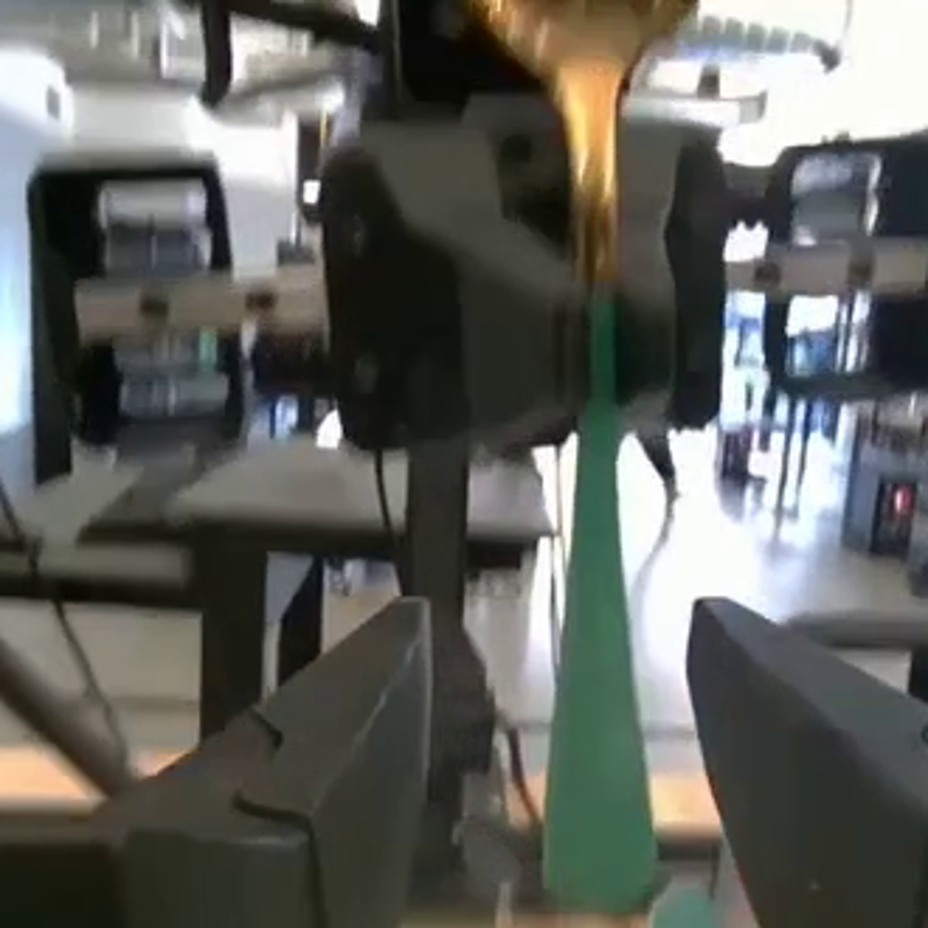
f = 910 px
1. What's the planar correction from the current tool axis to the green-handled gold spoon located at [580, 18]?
In the gripper frame, pointing the fingers straight at the green-handled gold spoon located at [580, 18] calls for a shift of 0.3 in right and 3.0 in up.
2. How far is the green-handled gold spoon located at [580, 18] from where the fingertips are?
Around 4.8 in to the green-handled gold spoon located at [580, 18].
